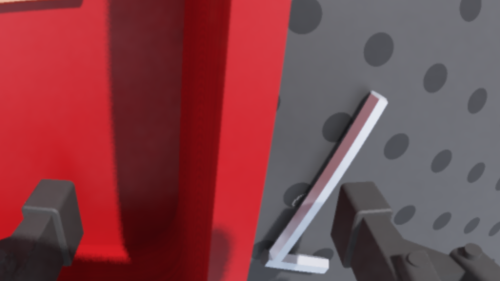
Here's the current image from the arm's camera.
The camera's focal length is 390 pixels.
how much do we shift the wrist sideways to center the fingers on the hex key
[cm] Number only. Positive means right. +3.7
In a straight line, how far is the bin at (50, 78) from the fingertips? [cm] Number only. 5.5
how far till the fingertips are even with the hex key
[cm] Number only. 1.6
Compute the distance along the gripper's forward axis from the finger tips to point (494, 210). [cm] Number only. 4.1
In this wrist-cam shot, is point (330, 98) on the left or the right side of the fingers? right
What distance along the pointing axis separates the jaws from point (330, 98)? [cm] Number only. 1.8
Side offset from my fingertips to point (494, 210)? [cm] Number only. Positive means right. +14.6
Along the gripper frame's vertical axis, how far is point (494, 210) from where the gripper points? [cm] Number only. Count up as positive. -4.3
